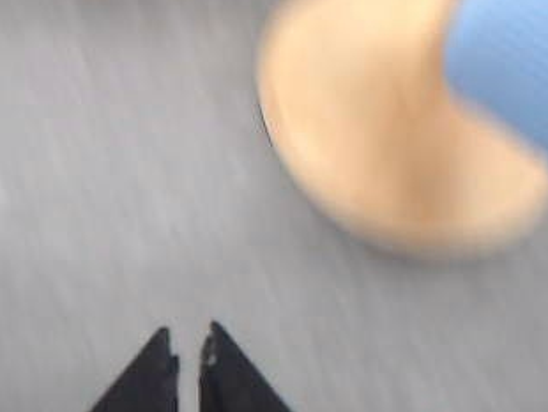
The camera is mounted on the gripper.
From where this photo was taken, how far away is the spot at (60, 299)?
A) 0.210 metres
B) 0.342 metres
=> B
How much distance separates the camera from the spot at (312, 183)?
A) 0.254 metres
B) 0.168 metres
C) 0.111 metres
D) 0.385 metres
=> D
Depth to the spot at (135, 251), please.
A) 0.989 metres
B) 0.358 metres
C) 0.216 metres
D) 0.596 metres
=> B
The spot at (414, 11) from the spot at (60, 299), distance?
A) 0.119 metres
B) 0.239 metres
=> B
